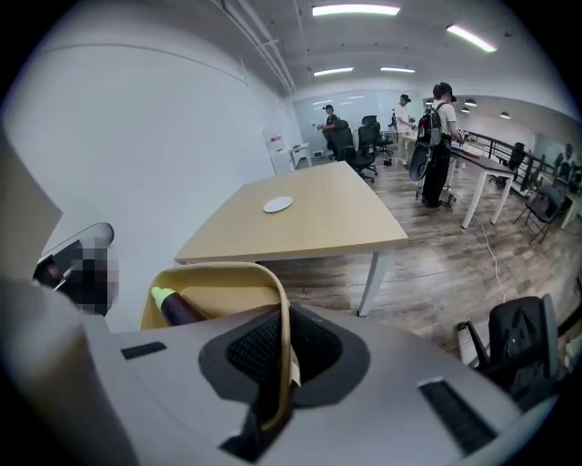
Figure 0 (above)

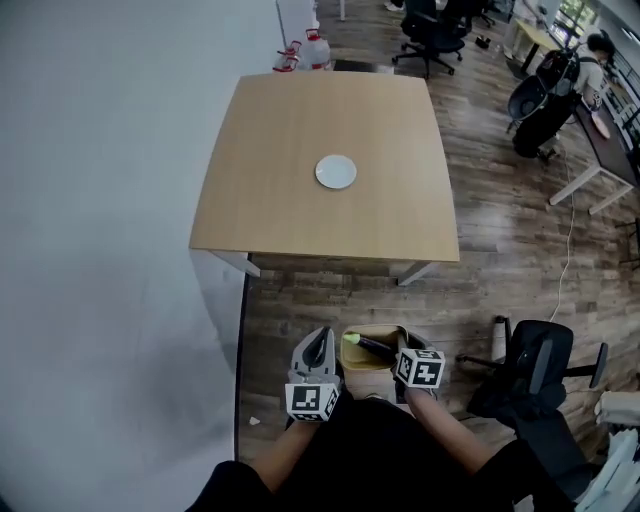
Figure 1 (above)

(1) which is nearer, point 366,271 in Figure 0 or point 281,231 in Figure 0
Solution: Point 281,231 in Figure 0 is nearer the lens.
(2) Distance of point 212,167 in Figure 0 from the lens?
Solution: 0.902 m.
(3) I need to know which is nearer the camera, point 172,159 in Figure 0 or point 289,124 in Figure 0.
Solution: Point 172,159 in Figure 0 is nearer.
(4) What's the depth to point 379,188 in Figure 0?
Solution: The depth is 1.943 m.
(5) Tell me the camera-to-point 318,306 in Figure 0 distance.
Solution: The depth is 0.917 m.
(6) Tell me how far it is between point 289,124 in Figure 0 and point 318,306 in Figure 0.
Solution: Somewhere around 5.110 m.
